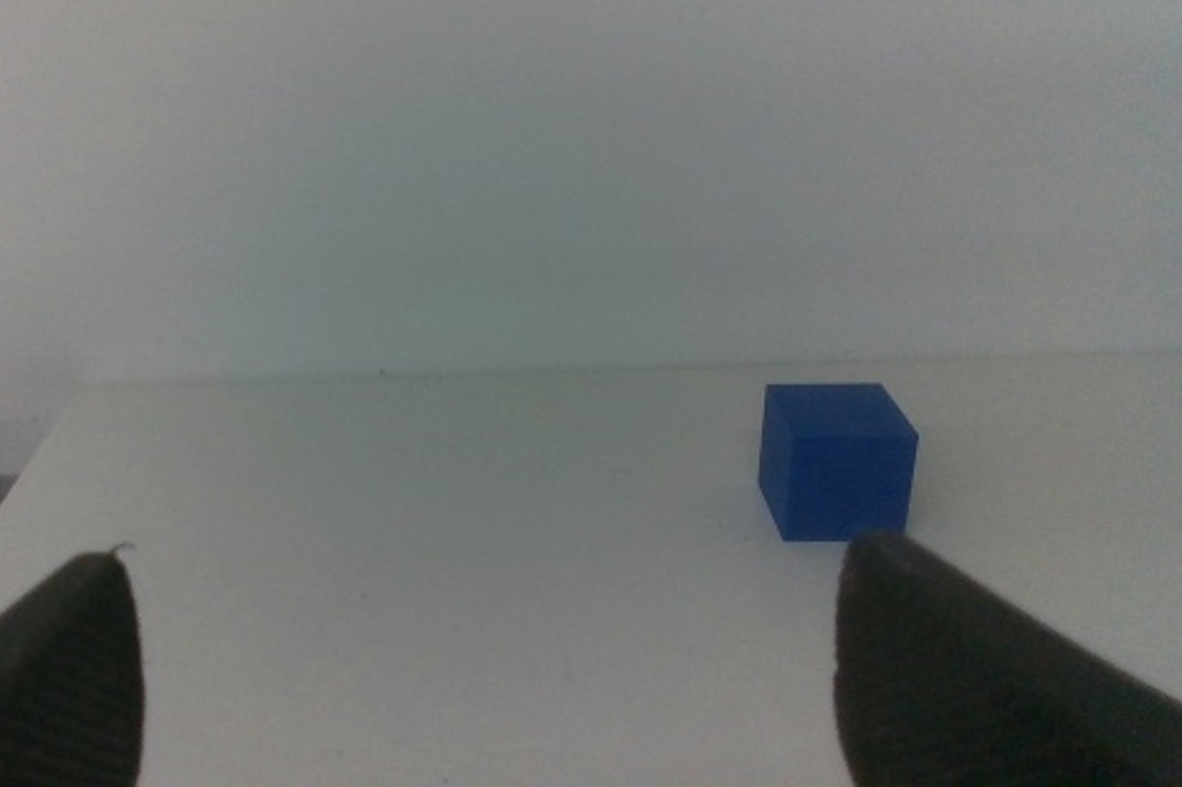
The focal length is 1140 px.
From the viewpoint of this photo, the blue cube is 459 mm away.
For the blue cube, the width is 60 mm.
